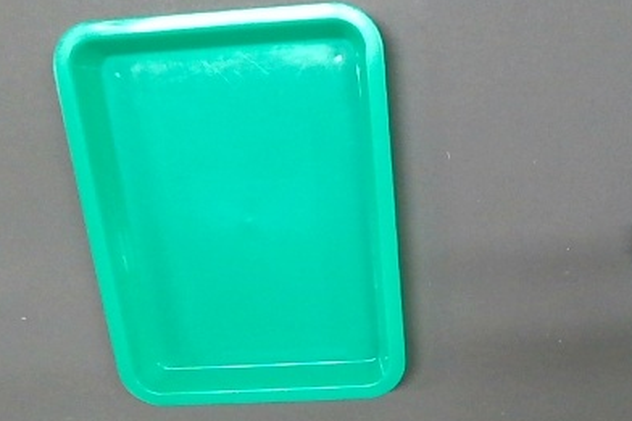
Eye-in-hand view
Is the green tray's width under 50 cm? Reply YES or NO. YES
